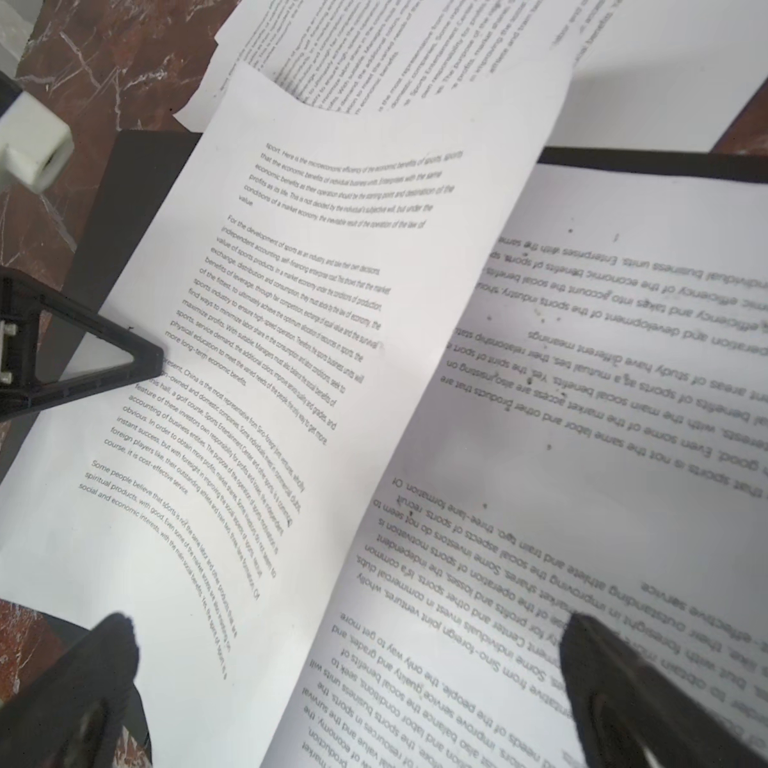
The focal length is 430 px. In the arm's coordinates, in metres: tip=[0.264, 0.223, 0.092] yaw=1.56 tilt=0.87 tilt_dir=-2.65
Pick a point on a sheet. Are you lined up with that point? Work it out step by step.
Sheet: pixel (686, 454)
Where the gripper would land if lowered vertically: (444, 586)
Offset right in the image: about 0.079 m
Offset up in the image: about 0.041 m
Image right, in the arm's axes = (cos(yaw), sin(yaw)) = (cos(1.56), sin(1.56)) = (0.011, 1.000)
Image up, in the arm's axes = (-sin(yaw), cos(yaw)) = (-1.000, 0.011)
Move = offset right * image right + offset up * image up = 0.079 * (0.011, 1.000) + 0.041 * (-1.000, 0.011) = (-0.040, 0.079) m
New position = tip + move = (0.264, 0.223) + (-0.040, 0.079) = (0.224, 0.302) m
Length of the move = sqrt((-0.040)^2 + 0.079^2) = 0.089 m
Lined up (within 0.02 m)? 0.089 >= 0.02, so no
